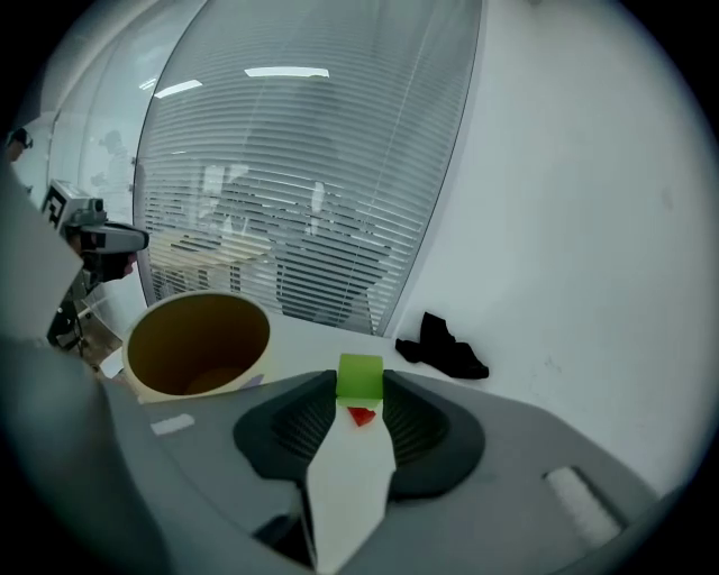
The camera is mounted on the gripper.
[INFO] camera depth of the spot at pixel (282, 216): 0.44 metres
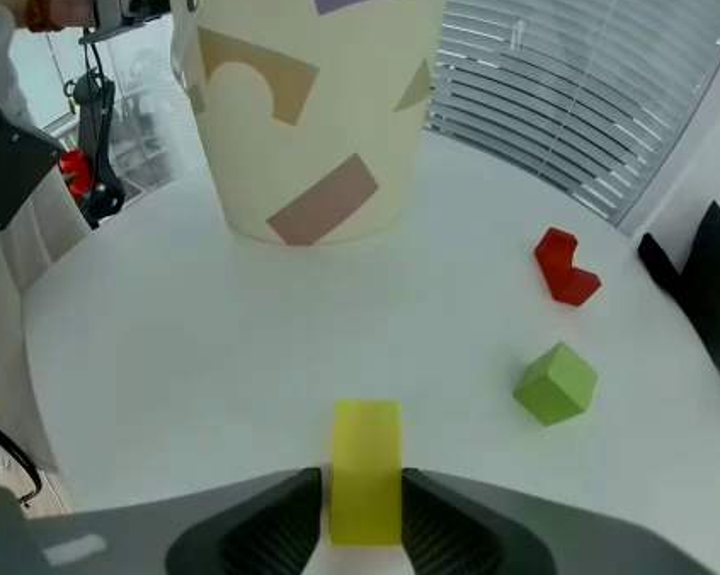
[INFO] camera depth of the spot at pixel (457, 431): 0.11 metres
